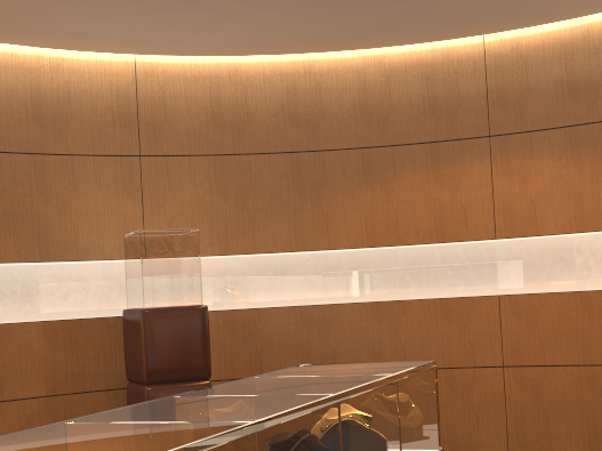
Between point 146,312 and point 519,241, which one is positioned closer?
point 146,312

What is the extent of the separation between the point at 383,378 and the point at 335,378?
198mm

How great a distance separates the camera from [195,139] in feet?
24.6

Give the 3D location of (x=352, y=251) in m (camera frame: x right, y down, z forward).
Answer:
(0.38, 0.20, 7.56)

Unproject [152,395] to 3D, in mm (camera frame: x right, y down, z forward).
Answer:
(-941, 1078, 6361)

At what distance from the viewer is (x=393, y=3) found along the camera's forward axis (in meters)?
6.40

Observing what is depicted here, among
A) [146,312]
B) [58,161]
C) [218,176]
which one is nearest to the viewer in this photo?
[146,312]

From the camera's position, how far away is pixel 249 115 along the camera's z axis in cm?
759

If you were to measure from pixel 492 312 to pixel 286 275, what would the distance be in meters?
1.54

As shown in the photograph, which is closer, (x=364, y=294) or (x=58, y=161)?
(x=58, y=161)

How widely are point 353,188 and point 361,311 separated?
91cm

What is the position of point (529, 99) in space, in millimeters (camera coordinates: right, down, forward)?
(1621, -889, 7260)

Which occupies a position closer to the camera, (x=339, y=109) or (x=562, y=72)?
(x=562, y=72)

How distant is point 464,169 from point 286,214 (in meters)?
1.35

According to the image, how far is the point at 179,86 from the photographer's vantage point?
24.6 feet

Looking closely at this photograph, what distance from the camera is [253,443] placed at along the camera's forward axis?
2.46 metres

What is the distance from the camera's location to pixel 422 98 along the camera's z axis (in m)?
7.54

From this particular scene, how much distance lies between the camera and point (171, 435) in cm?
233

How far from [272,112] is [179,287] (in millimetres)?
1742

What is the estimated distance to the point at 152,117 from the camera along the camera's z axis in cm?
741

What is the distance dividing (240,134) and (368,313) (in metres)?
1.64

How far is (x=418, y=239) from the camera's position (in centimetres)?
749

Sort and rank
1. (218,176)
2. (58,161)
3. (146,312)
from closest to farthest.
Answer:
1. (146,312)
2. (58,161)
3. (218,176)
